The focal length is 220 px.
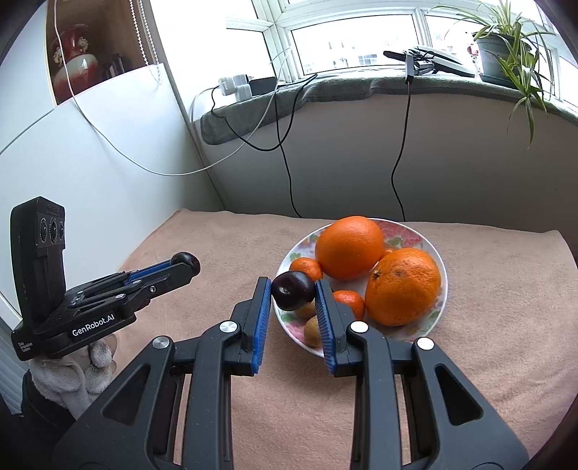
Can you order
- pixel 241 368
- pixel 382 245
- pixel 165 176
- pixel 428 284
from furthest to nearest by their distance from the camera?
pixel 165 176 → pixel 382 245 → pixel 428 284 → pixel 241 368

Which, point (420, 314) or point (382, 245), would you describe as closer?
point (420, 314)

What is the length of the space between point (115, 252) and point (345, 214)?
0.525 metres

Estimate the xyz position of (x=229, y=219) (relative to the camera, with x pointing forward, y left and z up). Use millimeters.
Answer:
(419, 119, 17)

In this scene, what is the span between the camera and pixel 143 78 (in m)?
0.356

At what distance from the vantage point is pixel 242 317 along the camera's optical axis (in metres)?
0.086

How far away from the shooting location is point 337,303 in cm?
9.7

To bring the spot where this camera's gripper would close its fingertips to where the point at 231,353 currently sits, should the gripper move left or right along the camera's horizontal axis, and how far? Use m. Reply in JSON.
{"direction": "left", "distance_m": 0.022}

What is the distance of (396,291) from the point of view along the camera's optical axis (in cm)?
15.0

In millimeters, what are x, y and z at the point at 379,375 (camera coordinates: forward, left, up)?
(52, -27, -44)

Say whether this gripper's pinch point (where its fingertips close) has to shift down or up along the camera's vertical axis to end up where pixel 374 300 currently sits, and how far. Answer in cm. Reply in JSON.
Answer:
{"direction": "down", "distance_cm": 2.2}

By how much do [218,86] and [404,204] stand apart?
0.571 meters

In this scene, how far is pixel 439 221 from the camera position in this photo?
15.53 inches

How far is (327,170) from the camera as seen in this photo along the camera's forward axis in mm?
436

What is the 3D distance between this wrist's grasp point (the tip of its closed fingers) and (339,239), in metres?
0.099

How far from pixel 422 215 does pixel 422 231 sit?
6.80 inches

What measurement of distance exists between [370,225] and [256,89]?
0.419 m

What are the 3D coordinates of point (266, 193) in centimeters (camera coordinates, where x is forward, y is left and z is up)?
(55.2, 6.0, 8.6)

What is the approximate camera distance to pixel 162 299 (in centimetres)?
29.6

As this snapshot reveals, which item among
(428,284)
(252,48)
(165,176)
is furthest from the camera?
(252,48)

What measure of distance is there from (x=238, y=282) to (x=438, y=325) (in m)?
0.248

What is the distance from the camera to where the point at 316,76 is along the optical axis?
16.07 inches

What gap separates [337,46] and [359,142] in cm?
90.7

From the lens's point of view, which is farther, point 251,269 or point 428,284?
point 251,269

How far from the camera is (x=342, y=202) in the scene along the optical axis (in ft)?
1.549

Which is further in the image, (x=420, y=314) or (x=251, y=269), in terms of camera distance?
(x=251, y=269)

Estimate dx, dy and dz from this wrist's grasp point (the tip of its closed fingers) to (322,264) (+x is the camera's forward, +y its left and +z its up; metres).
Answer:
(0.096, -0.031, -0.001)
